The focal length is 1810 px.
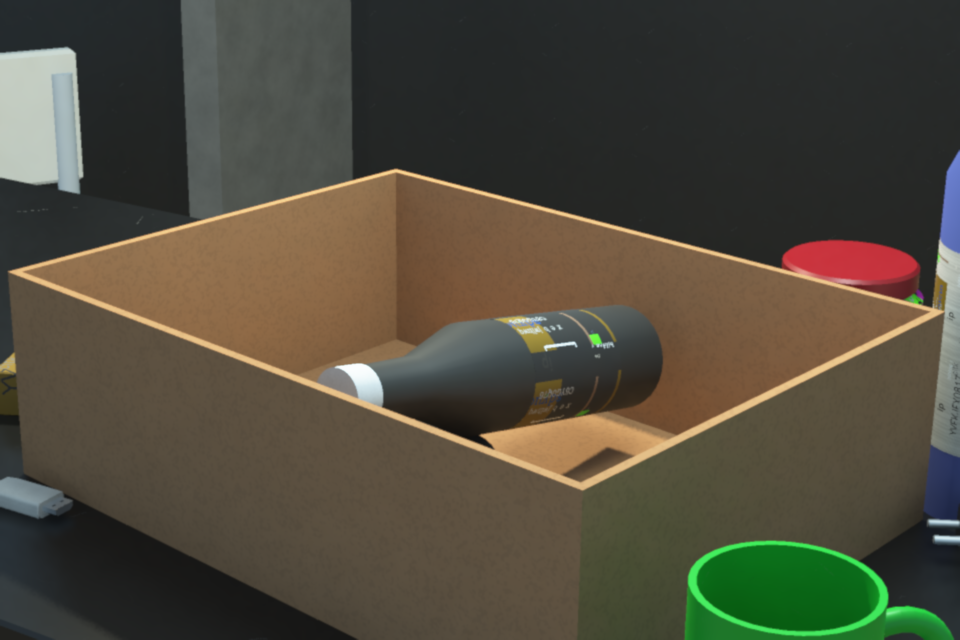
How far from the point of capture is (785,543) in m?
0.719

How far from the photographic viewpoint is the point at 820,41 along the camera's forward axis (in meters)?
3.733

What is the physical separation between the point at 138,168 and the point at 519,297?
3.265 m

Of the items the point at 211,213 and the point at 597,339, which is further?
the point at 211,213

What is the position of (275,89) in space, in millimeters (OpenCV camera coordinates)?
(-333, -376, 2945)

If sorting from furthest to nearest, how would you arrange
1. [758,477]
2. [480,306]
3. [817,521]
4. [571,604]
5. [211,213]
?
[211,213]
[480,306]
[817,521]
[758,477]
[571,604]

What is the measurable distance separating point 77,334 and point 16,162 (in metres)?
1.518

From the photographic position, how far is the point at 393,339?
48.07 inches

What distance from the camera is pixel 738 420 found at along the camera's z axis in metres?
0.809

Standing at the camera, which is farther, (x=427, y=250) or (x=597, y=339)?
(x=427, y=250)

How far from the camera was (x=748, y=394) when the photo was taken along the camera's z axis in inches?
40.69

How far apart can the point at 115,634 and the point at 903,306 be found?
43.5cm

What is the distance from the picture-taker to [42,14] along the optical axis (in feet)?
13.822

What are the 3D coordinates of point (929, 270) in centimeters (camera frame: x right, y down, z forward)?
(95.2, -10.5, 382.5)

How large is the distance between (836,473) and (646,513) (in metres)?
0.162

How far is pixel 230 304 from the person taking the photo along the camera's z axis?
110.1 centimetres

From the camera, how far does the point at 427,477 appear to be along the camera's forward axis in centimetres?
79.1
